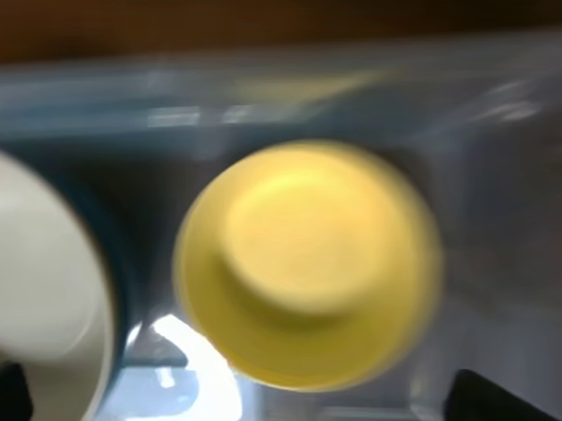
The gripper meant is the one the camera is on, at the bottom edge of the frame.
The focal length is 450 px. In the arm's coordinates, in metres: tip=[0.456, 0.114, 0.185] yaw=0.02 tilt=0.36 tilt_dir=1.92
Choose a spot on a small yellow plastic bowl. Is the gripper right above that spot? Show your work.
Small yellow plastic bowl: pixel (309, 261)
Going straight down, the gripper lands at: (267, 275)
Offset right in the image ≈ 0.023 m
Offset up in the image ≈ 0.009 m
Image right, in the arm's axes = (cos(yaw), sin(yaw)) = (cos(0.02), sin(0.02)) = (1.000, 0.020)
Image up, in the arm's axes = (-sin(yaw), cos(yaw)) = (-0.020, 1.000)
Move = offset right × image right + offset up × image up = 0.023 × (1.000, 0.020) + 0.009 × (-0.020, 1.000) = (0.023, 0.009) m
New position = tip + move = (0.456, 0.114) + (0.023, 0.009) = (0.479, 0.123) m
Length of the move = √(0.023² + 0.009²) = 0.025 m
Lined up (within 0.02 m)? 0.025 ≥ 0.02, so no
